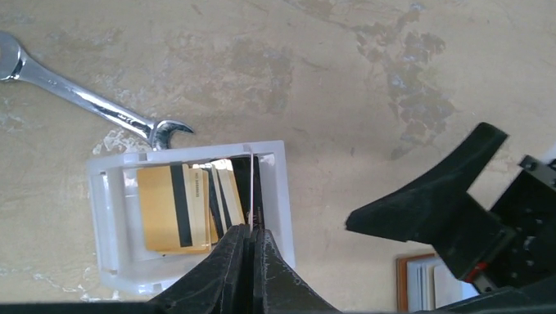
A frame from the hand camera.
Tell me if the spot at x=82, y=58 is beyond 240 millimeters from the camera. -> yes
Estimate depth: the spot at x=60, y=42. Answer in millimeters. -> 353 millimeters
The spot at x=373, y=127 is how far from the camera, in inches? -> 17.2 inches
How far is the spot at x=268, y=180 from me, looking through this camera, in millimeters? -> 352 millimeters
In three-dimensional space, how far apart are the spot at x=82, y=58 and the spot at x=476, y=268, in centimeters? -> 39.5 centimeters
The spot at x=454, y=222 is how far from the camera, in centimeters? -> 25.3 centimeters
